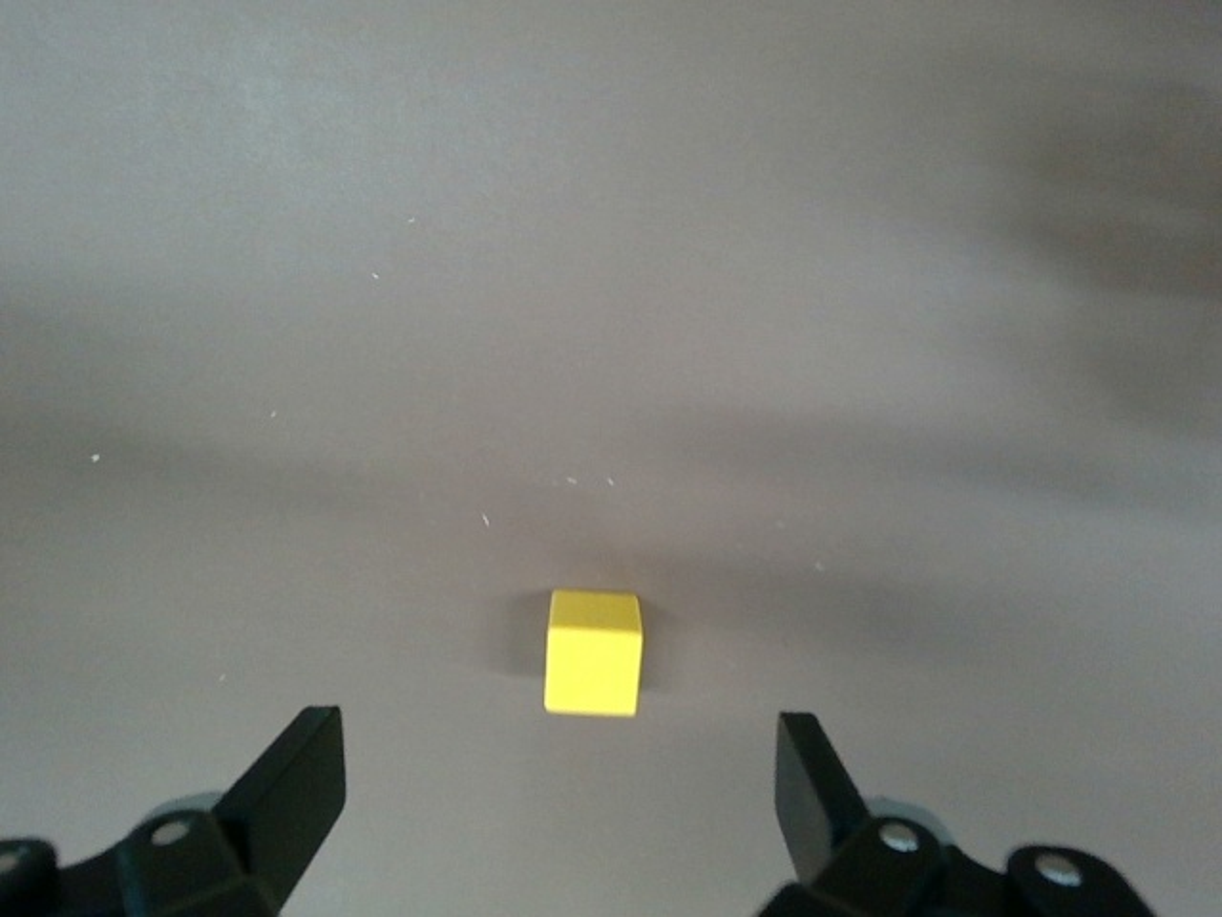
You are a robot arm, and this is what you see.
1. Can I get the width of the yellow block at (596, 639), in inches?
About 1.9 inches, judging by the image.
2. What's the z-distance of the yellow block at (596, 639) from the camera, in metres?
Close to 0.385 metres.
